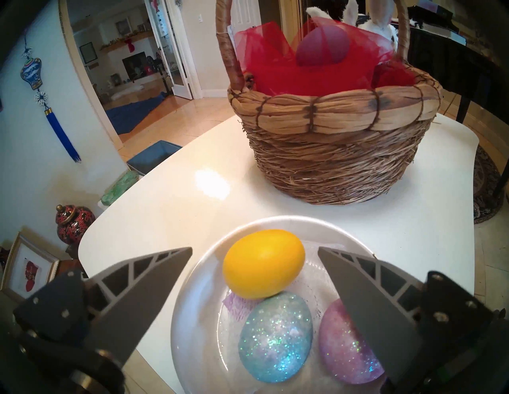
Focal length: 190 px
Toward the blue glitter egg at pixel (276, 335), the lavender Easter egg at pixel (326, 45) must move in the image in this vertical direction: down.
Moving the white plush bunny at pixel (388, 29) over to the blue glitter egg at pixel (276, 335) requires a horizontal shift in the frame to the left.
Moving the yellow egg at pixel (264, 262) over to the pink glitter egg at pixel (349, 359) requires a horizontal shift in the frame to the right.
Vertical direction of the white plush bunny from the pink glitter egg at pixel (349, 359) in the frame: up
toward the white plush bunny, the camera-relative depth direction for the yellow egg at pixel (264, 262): farther
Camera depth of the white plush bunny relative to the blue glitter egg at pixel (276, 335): farther.
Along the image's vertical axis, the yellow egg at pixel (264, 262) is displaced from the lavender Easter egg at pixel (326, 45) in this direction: down.
